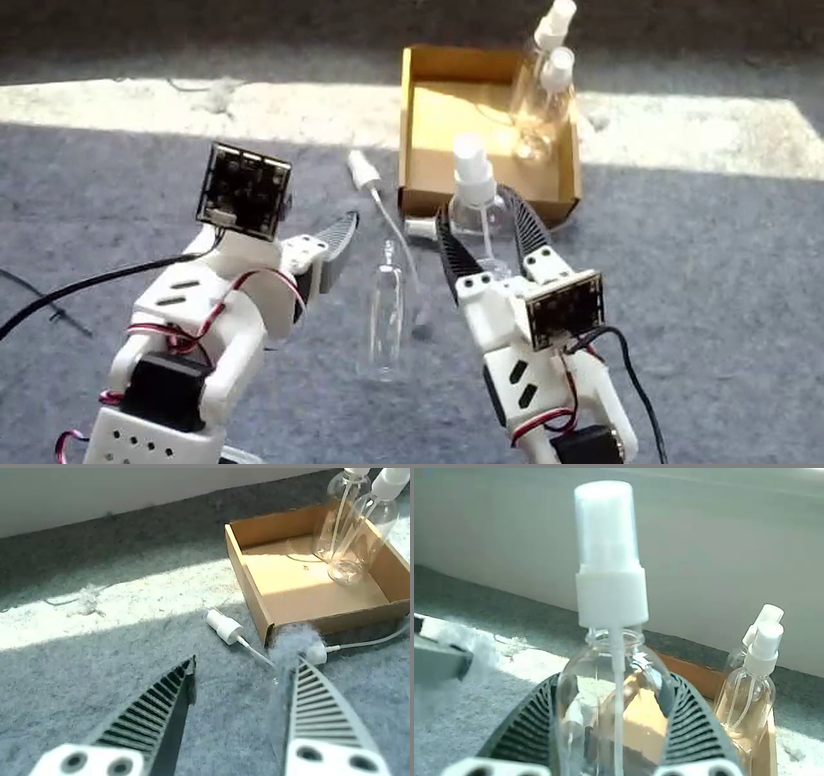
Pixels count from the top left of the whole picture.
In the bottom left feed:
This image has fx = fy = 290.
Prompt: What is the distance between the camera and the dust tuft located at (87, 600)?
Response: ~34.2 centimeters

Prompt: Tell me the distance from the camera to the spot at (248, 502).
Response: ~42.4 centimeters

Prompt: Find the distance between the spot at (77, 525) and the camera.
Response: ~42.6 centimeters

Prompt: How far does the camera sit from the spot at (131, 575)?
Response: ~36.1 centimeters

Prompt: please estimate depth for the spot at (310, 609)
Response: ~31.0 centimeters

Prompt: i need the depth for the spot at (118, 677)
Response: ~28.4 centimeters

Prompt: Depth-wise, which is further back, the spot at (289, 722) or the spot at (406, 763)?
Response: the spot at (406, 763)

